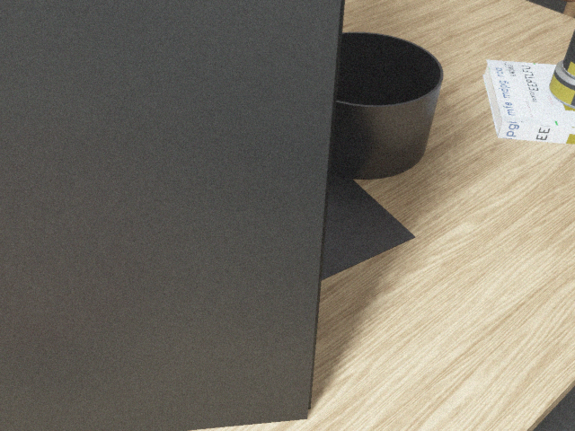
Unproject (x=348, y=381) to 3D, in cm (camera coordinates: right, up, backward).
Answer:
(4.8, -13.2, -48.2)

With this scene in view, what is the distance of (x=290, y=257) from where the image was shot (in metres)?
0.336

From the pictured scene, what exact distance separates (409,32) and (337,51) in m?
0.741

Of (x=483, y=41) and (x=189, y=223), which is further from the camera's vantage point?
(x=483, y=41)

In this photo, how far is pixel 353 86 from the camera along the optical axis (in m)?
0.777

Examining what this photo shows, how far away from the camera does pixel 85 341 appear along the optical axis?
36.5cm

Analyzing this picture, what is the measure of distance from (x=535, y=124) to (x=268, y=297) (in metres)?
0.503

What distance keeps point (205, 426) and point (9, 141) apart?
10.49 inches

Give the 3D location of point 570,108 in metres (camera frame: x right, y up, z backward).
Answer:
(0.351, 0.133, -0.750)

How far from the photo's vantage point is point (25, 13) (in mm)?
230

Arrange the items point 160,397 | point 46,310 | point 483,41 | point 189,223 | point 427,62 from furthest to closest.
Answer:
point 483,41 → point 427,62 → point 160,397 → point 46,310 → point 189,223

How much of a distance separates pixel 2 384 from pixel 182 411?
12.0 cm

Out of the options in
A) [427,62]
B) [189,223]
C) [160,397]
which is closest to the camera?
[189,223]

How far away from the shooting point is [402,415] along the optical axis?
461mm

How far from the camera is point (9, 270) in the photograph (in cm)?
31.8

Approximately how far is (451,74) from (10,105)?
0.712m

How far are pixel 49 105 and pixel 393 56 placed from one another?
1.811ft

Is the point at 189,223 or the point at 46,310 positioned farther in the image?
the point at 46,310

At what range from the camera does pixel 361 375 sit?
1.595ft

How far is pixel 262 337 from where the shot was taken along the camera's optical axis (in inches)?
15.03

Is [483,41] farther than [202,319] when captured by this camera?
Yes

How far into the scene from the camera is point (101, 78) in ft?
0.825

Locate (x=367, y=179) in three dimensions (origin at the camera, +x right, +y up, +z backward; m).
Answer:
(0.089, 0.040, -0.672)
